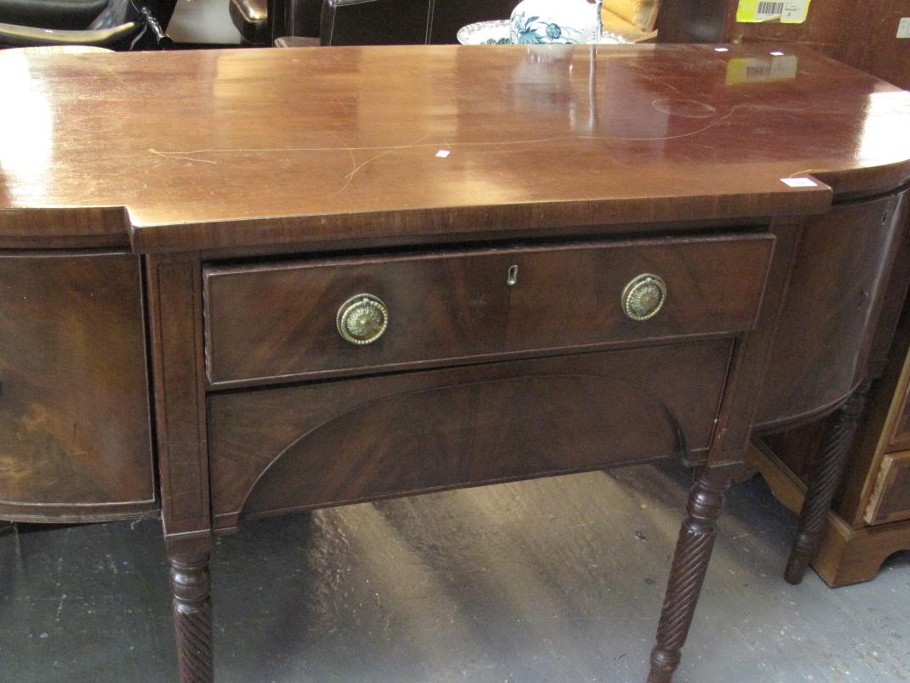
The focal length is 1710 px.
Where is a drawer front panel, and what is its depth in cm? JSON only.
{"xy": [471, 305], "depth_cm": 228.5}
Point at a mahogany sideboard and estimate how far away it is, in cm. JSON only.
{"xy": [322, 279], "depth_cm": 220.4}
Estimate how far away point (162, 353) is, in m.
2.23
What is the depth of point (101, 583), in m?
3.09
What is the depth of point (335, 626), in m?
3.01
